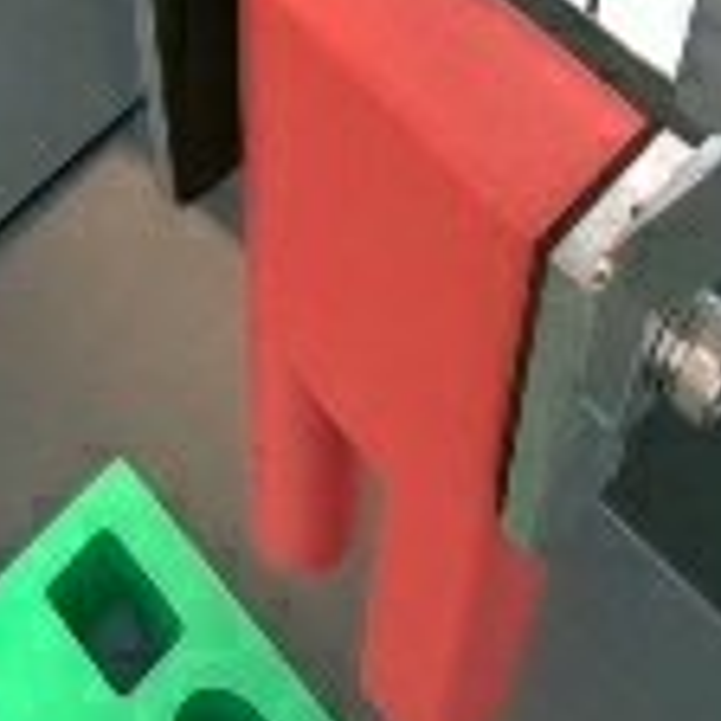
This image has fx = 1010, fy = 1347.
Check whether the distance from the camera to point (241, 556) exceeds 30cm.
Answer: yes
Which is farther away in this picture, point (492, 576) or point (621, 370)?
Answer: point (492, 576)
So how far is point (479, 299) from point (492, 576) in cm?
Answer: 4.3cm
How far is point (621, 370) located from point (234, 646) in cm?
Answer: 30.7cm
Calculate the distance from point (241, 556) to point (119, 312). (Unit: cm)
Answer: 13.0cm
i need the depth for point (234, 421)
(Unit: cm)
Answer: 50.7cm
How much distance separates the camera from point (119, 312) in cm?
Answer: 53.3cm
How far into the scene is point (479, 299), counting from the camera in cm?
Answer: 12.4cm
